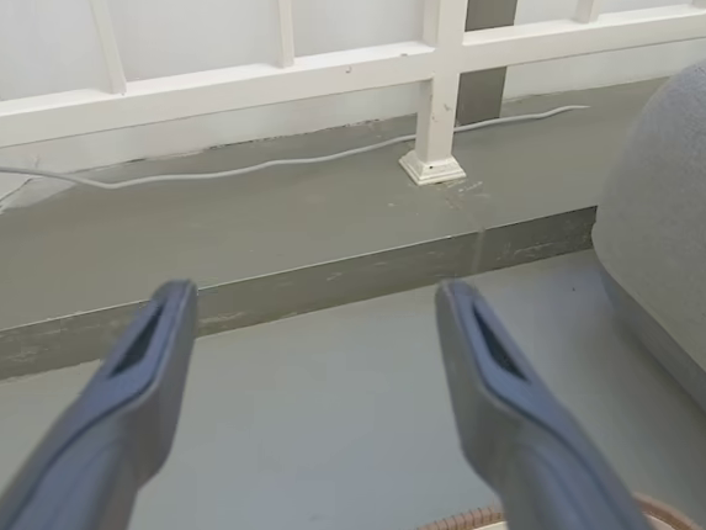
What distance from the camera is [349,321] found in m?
0.73

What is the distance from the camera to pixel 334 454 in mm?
596

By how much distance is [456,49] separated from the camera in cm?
74.5

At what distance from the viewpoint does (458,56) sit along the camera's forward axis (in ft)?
2.46

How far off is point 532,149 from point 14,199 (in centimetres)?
75.4

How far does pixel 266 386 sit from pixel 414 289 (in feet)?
0.77

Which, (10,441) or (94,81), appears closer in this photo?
(10,441)

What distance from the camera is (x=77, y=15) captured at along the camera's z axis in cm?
78.8

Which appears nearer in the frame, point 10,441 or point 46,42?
point 10,441

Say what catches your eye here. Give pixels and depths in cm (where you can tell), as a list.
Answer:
- white cable (248, 169)
- white railing (272, 75): 68.0 cm

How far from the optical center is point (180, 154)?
93.7 centimetres

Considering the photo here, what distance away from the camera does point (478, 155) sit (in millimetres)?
899

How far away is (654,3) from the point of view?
3.499 feet

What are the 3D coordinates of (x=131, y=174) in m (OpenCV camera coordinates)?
(-0.332, -0.137, 0.873)

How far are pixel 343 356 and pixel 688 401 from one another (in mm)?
363

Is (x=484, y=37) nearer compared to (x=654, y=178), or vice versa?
(x=654, y=178)

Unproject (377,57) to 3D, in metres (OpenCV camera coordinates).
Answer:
(0.028, -0.246, 0.715)

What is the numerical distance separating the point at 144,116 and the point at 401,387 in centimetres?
41.3
